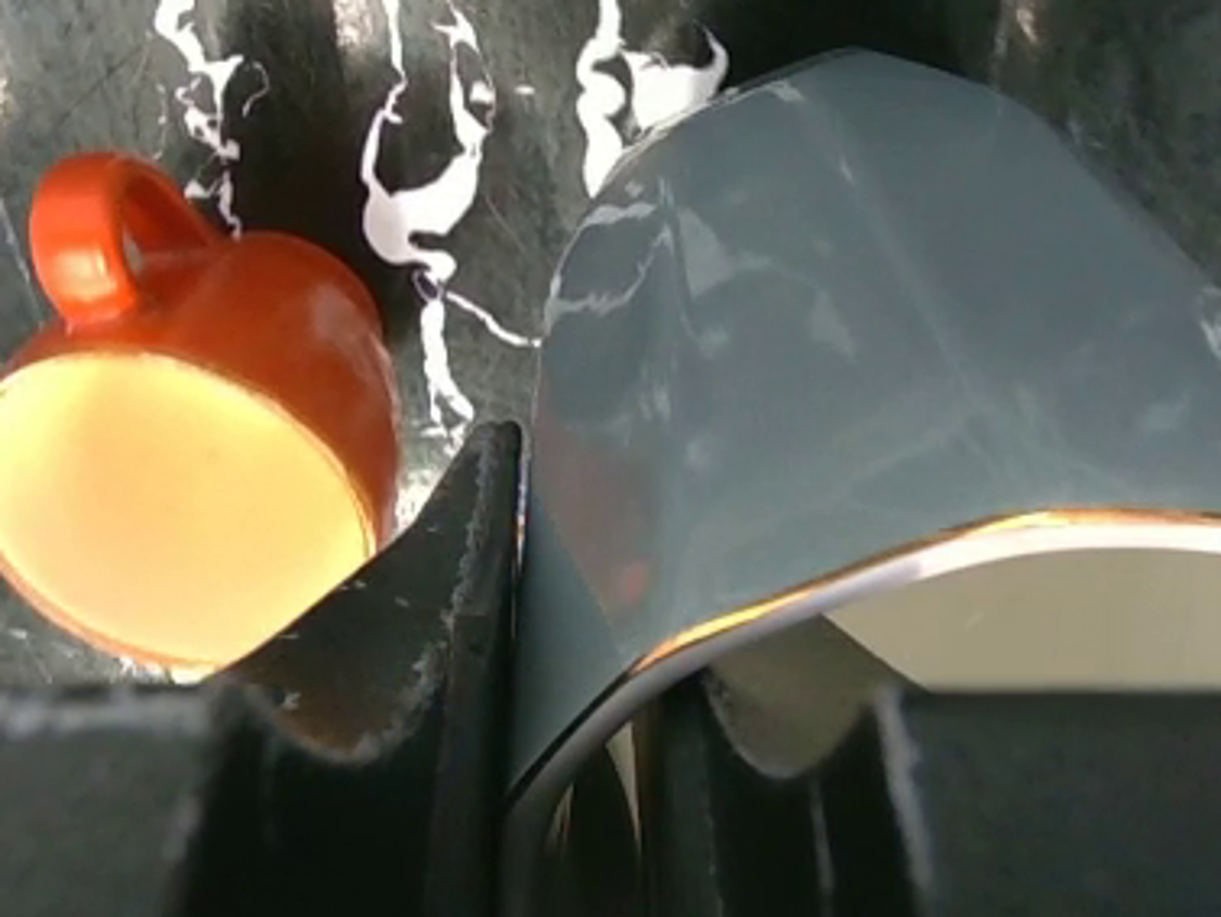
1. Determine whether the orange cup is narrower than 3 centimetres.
no
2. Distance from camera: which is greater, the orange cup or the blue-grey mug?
orange cup
